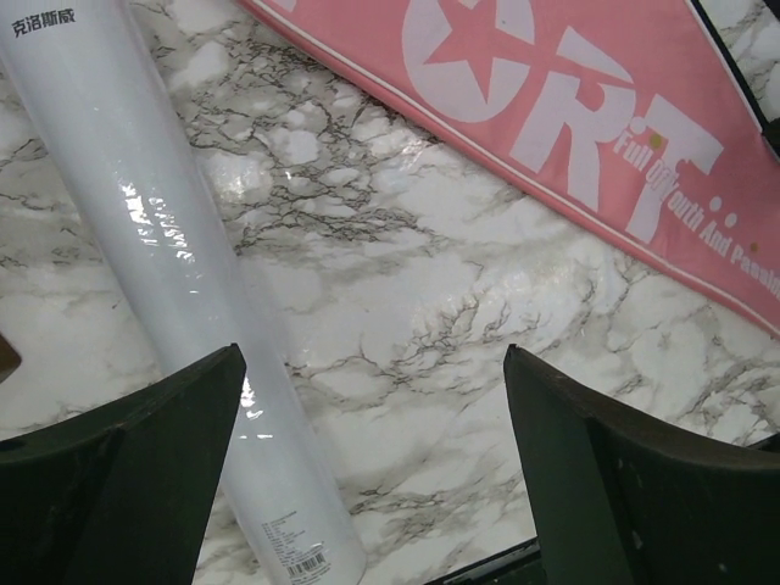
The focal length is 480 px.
Operator: Estimate the position of the white tube with respect to the gripper's fingertips: three numbers x, y, z in inches, camera axes x right, y down, z forward.
Robot: (-5.8, -5.3, 3.1)
